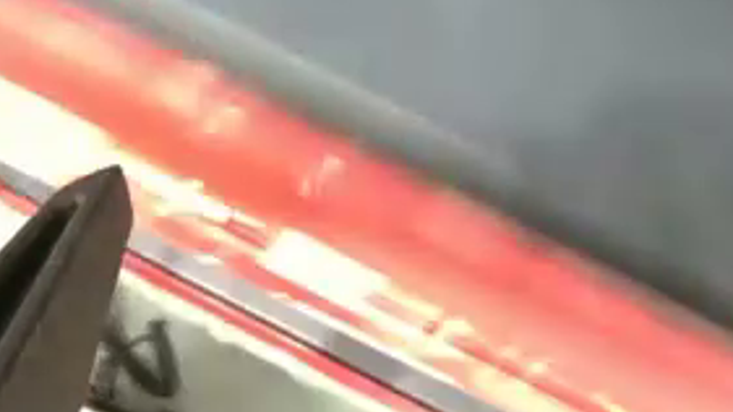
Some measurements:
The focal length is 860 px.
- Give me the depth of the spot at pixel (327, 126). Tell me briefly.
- 18.8 centimetres.
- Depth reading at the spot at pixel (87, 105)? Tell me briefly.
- Close to 20.0 centimetres.
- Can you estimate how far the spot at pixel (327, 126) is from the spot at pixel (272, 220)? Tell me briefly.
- Close to 2.7 centimetres.
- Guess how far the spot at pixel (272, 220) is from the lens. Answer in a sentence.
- It's about 19.9 centimetres away.
